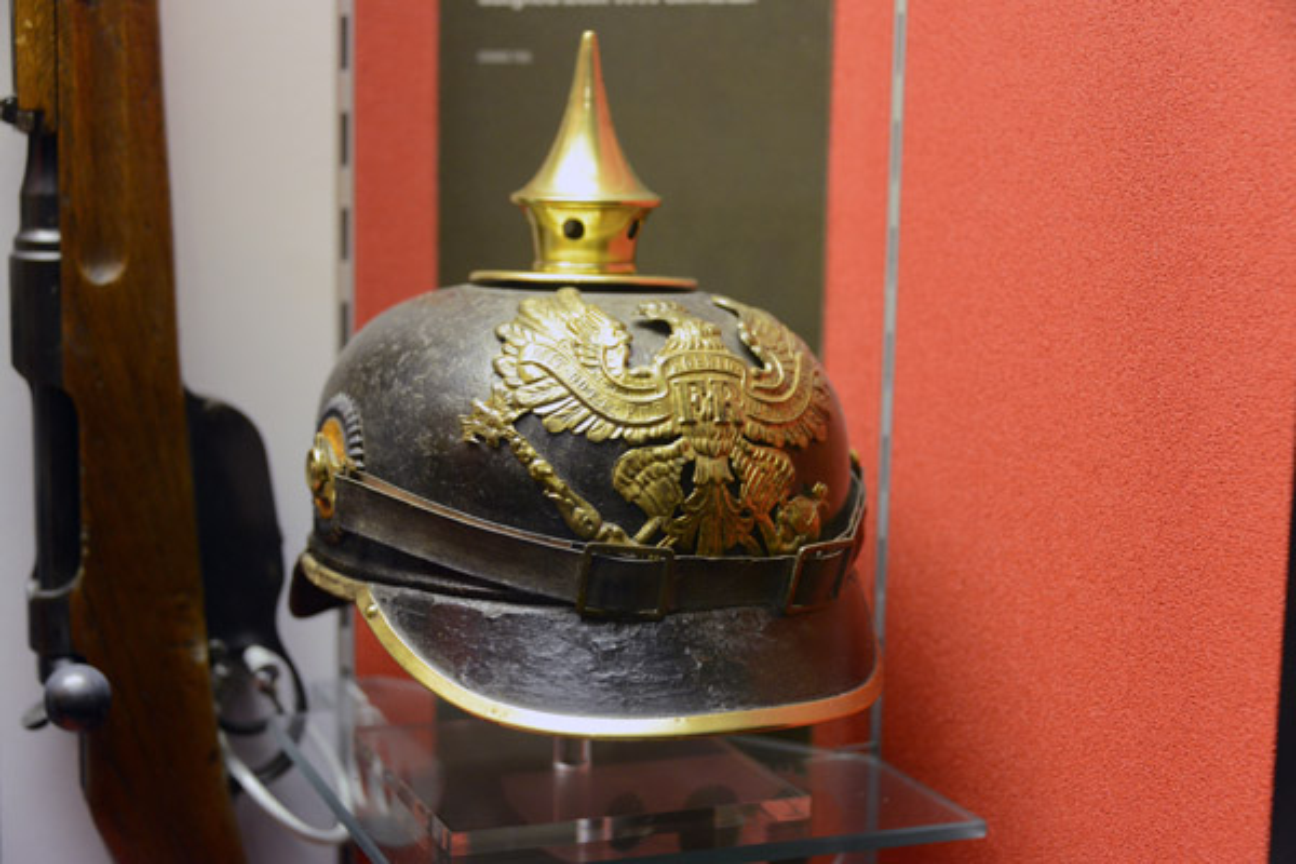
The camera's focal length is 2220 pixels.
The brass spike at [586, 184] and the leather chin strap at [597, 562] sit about 171 millimetres from each other.
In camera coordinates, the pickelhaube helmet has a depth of 850 millimetres.
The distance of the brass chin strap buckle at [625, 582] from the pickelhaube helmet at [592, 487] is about 38 millimetres.
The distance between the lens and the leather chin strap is 843 millimetres.
